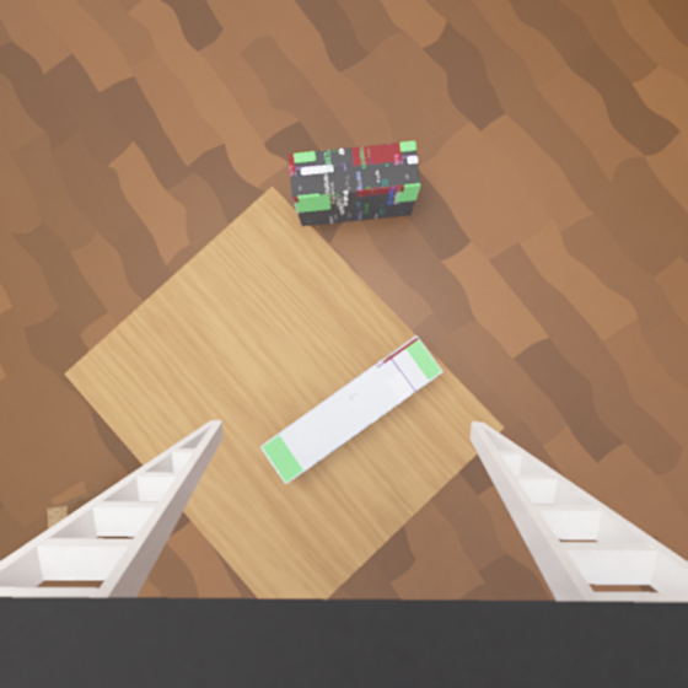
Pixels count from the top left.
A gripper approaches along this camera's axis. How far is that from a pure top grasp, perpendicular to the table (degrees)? 6
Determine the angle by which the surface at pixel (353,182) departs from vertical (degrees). 90
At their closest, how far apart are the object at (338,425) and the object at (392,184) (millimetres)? 95
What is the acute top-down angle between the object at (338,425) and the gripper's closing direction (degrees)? 36
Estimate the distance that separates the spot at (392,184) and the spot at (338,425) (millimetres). 161
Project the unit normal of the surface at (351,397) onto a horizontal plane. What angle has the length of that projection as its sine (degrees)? 0
